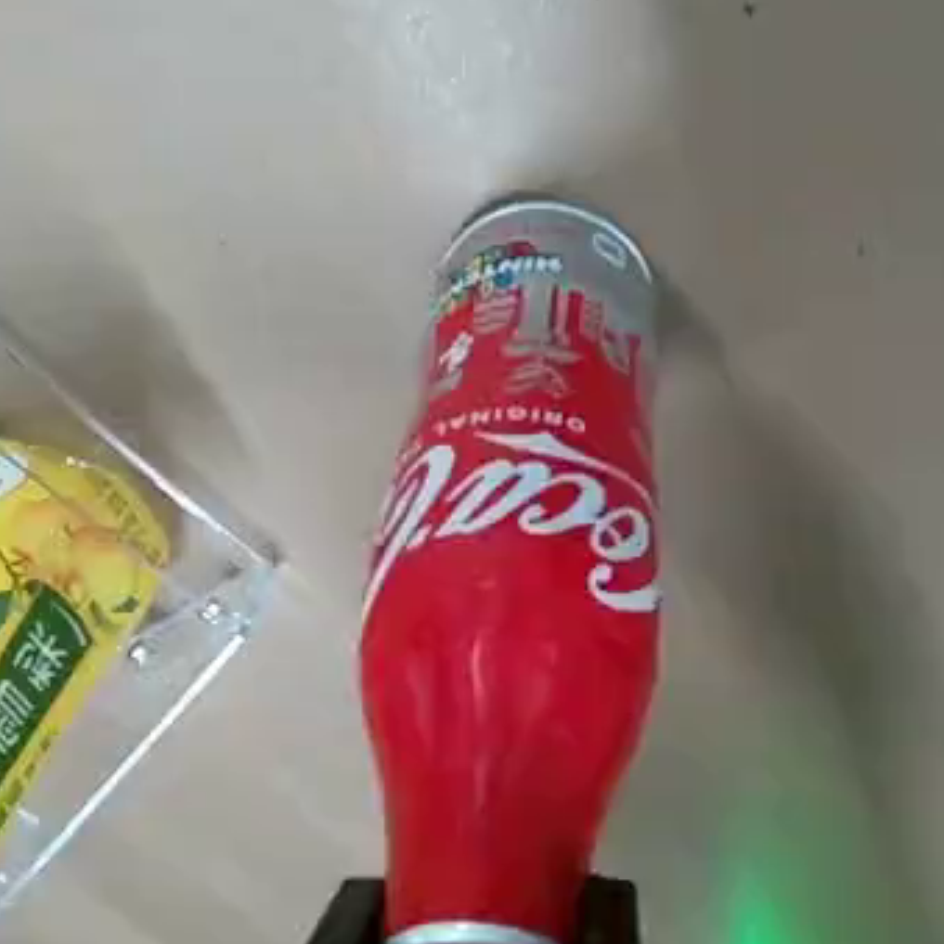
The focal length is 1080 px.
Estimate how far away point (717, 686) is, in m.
0.352
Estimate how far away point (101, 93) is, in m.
0.240
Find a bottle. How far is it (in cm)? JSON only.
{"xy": [508, 694], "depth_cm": 14.5}
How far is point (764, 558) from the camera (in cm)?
31.0
